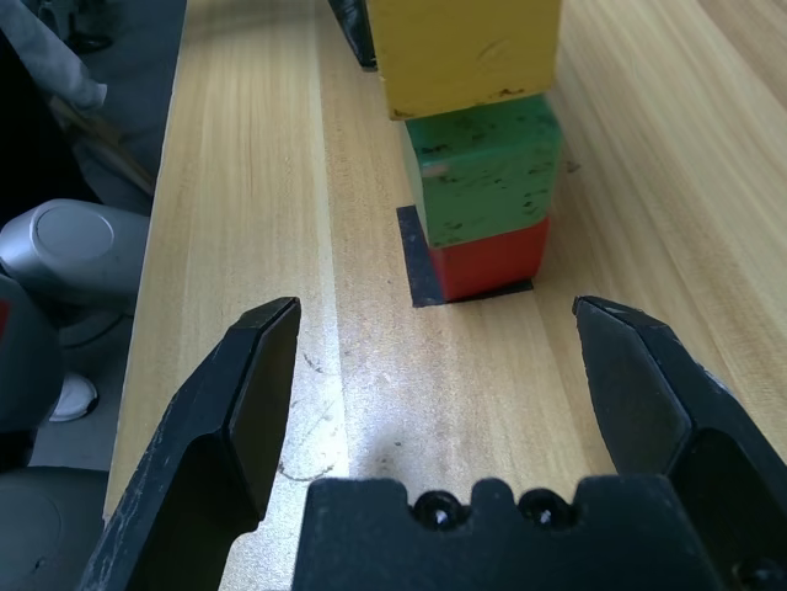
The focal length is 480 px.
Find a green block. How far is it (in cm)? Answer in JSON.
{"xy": [486, 166], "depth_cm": 13.8}
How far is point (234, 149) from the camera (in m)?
0.269
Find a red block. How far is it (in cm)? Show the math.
Pixel: (488, 264)
Endpoints: (436, 276), (543, 247)
Size in the image = √((543 − 436)² + (276 − 247)²) = 111 px
Actual size ≈ 4.2 cm
Depth = focal length × actual size / size in the image = 480 × 4.2 / 111 = 18.2 cm
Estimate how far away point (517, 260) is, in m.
0.184
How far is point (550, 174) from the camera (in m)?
0.145
